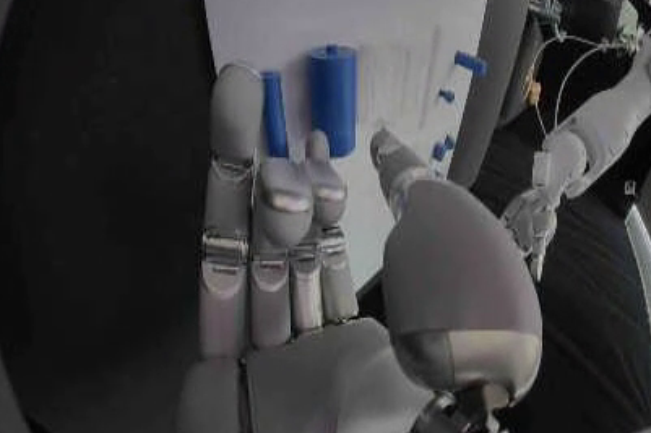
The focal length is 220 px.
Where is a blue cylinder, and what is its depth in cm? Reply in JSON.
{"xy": [331, 67], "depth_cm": 12.0}
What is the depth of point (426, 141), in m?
0.30
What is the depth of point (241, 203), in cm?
7.9
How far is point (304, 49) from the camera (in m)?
0.13
